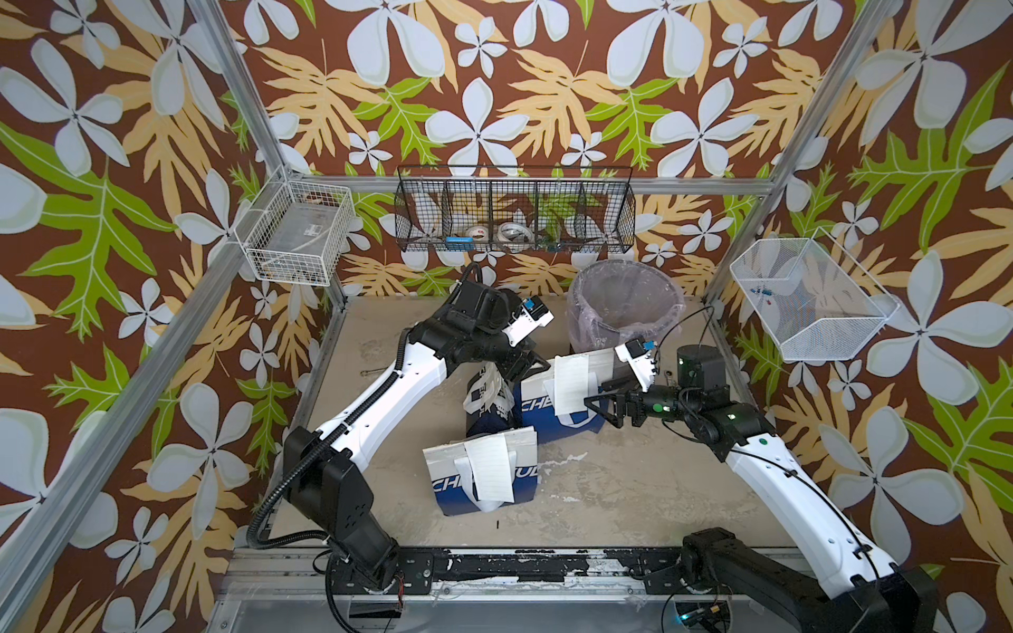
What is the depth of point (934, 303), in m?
0.596
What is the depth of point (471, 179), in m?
0.939
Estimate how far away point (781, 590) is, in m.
0.502
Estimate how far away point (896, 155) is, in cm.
66.7
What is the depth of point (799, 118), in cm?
85.3
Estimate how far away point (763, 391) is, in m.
1.007
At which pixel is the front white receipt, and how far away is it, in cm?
(488, 457), 67.8 cm
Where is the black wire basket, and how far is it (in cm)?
(447, 208), 98.5 cm
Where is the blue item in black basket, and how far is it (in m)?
(454, 242), 0.918 m
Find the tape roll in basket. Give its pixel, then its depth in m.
(514, 235), 0.989 m
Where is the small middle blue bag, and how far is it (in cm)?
(489, 420), 84.3 cm
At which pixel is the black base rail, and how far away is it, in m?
(661, 570), 0.756 m
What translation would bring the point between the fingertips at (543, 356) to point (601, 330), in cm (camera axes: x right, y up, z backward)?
12.7, 5.2, -5.1
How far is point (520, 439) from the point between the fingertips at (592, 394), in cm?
17.0
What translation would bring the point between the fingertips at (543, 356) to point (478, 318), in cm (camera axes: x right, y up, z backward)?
-11.9, 6.7, 13.8
